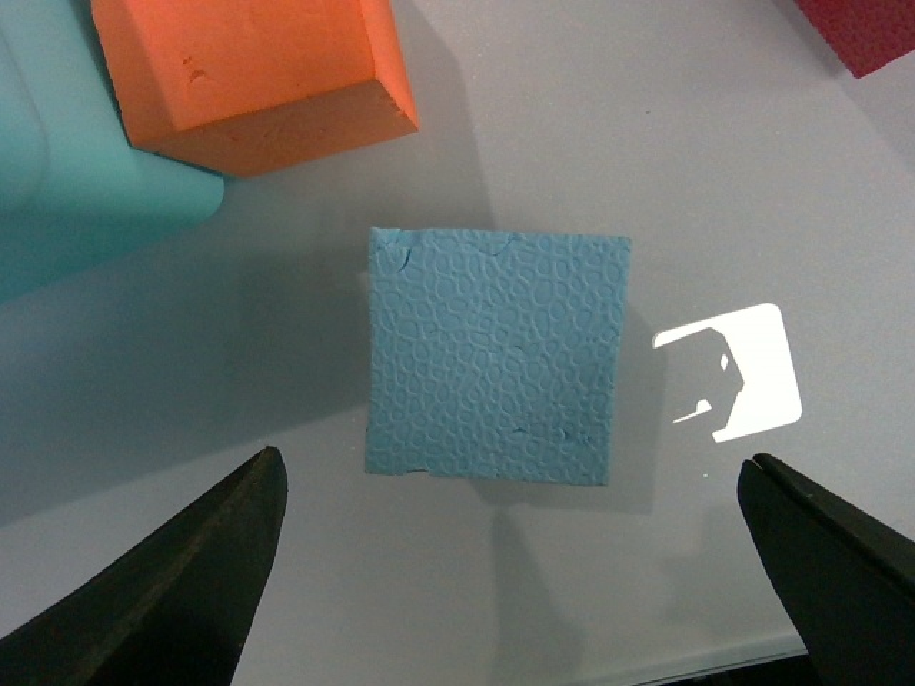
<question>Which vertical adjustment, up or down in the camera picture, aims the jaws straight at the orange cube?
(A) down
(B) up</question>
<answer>B</answer>
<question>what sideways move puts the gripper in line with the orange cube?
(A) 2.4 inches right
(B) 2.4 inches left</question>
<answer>B</answer>
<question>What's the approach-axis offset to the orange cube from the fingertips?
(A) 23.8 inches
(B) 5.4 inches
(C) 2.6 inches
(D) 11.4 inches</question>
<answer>C</answer>
